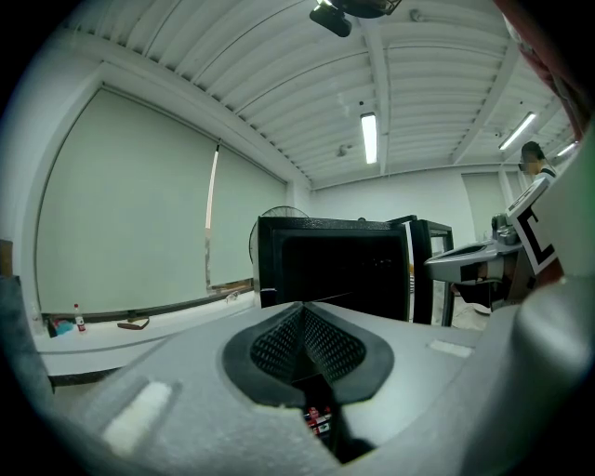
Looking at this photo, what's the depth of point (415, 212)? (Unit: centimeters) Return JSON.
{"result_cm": 264.0}
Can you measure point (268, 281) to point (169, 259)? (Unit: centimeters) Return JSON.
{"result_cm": 156.5}
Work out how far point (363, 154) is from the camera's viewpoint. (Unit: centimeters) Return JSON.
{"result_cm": 254.3}
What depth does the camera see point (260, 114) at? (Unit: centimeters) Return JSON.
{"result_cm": 160.0}
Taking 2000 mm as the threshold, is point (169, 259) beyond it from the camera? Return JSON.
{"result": false}
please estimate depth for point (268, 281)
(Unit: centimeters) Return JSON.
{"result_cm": 18.7}
